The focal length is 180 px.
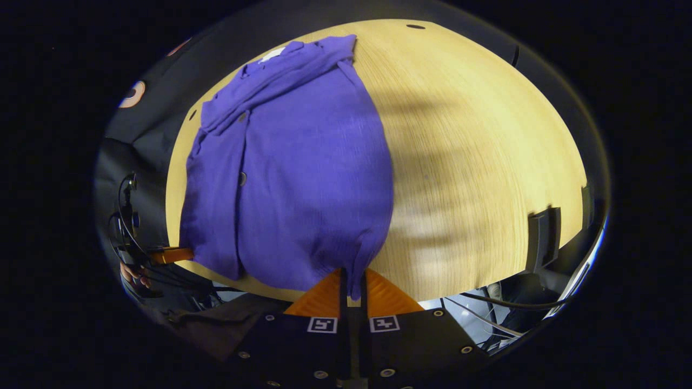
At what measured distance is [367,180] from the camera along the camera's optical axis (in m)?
0.158

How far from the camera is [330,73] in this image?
0.635 feet

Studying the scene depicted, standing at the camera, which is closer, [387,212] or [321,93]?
[387,212]

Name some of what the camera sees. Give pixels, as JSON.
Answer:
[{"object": "collar", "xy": [303, 56]}]

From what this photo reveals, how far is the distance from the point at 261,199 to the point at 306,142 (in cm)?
9.0

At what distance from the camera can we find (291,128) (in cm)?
19.0

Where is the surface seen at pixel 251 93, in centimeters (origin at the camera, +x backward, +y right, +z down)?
(-21.6, -16.9, -21.3)

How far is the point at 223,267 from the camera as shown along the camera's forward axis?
0.187m

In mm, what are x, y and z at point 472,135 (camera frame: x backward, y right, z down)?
(-134, 131, -76)

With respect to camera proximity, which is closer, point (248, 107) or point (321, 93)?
point (321, 93)

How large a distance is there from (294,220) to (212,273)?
23.3cm

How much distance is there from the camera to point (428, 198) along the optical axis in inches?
5.71

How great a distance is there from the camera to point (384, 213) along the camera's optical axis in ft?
0.497

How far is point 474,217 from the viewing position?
5.08 inches

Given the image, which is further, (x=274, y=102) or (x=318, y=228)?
(x=274, y=102)

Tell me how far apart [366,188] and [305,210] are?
6.4 cm

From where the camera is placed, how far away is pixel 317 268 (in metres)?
0.159

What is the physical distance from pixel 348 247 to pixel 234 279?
0.183 metres
